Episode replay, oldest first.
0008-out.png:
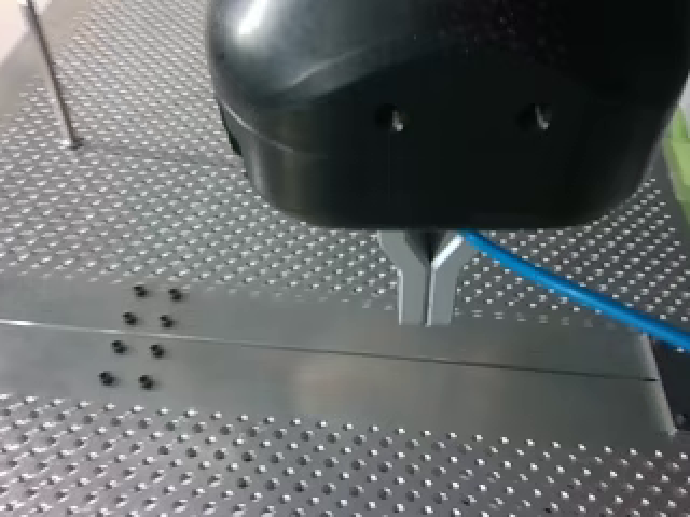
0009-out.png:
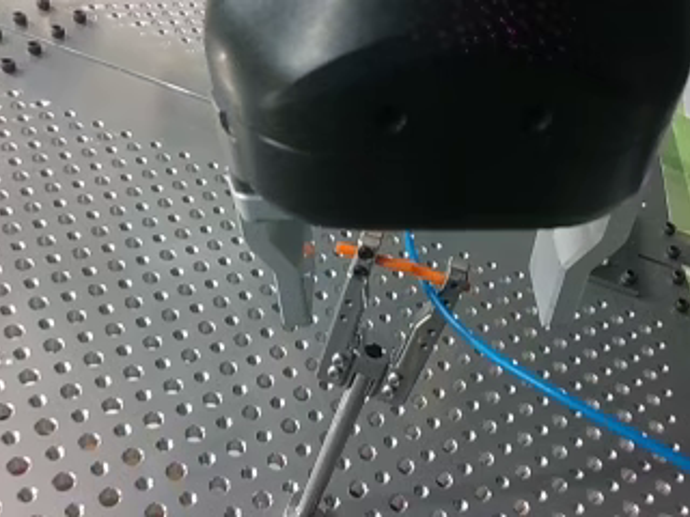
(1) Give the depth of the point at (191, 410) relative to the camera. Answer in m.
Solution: 0.319 m
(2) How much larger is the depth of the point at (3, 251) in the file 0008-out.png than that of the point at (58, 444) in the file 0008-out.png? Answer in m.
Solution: 0.125 m
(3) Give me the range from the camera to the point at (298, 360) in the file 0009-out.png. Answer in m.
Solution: 0.349 m
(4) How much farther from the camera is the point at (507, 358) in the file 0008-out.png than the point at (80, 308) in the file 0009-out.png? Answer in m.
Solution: 0.205 m
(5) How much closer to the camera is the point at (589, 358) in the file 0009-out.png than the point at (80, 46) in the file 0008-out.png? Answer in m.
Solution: 0.449 m
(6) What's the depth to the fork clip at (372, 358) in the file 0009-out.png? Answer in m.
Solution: 0.207 m
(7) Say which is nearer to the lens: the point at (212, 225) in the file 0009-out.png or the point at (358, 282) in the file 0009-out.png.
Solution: the point at (358, 282) in the file 0009-out.png
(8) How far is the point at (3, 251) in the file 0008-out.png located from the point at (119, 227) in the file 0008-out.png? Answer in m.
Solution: 0.099 m
